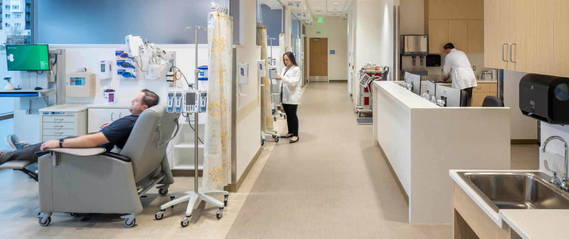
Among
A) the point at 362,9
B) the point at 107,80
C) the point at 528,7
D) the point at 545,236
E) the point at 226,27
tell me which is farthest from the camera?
the point at 362,9

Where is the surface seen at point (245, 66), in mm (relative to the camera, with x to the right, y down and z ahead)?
(-403, -550, 4336)

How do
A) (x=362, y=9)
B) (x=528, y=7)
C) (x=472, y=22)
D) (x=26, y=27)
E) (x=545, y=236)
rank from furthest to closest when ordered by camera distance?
(x=362, y=9), (x=472, y=22), (x=26, y=27), (x=528, y=7), (x=545, y=236)

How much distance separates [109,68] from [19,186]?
5.27 ft

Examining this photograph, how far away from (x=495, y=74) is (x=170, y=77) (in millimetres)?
6248

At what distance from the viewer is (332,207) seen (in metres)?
3.86

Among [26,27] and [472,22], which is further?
[472,22]

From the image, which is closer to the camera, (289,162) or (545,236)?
(545,236)

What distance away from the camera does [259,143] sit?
599cm

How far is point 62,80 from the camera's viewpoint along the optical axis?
5199 mm

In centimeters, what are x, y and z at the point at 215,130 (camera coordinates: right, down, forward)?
(-63, 10, 380)

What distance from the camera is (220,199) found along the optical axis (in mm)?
4145

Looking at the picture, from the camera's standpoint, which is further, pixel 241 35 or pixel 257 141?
pixel 257 141

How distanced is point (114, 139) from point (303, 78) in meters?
15.0

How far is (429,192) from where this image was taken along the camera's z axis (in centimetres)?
339

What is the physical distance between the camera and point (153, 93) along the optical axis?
3883 millimetres

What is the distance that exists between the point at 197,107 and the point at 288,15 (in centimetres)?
985

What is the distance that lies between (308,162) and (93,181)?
287cm

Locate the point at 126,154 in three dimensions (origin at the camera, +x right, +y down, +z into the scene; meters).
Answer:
(-1.29, 0.29, 3.45)

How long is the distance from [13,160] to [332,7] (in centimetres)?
1326

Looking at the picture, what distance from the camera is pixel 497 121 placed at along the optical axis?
3262 mm

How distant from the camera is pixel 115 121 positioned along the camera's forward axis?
3635 millimetres

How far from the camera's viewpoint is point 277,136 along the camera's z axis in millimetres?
7039
